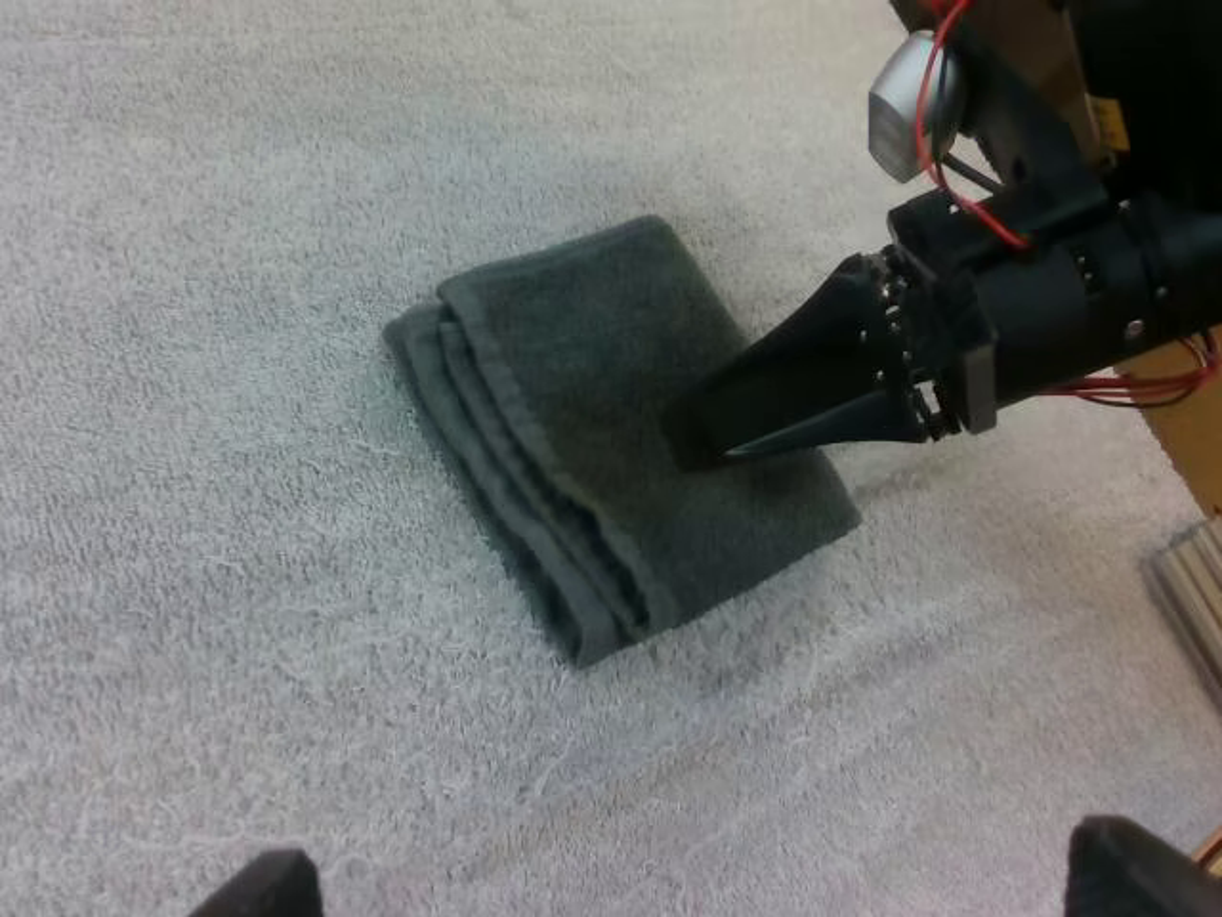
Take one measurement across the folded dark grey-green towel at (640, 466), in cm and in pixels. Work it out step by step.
Actual span ≈ 13.7 cm
Edge pixels: (520, 257), (720, 603)
Span in the image = √((720 - 520)² + (603 - 257)²) = 400 px
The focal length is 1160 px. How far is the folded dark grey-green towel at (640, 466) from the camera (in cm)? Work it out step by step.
Depth = focal length · actual span / span in the image = 1160 · 13.7 / 400 = 39.7 cm
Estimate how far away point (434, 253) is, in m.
0.411
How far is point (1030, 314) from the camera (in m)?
0.308
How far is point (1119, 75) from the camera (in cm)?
30.5
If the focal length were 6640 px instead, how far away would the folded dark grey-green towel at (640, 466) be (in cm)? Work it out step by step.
Depth = focal length · actual span / span in the image = 6640 · 13.7 / 400 = 227.4 cm
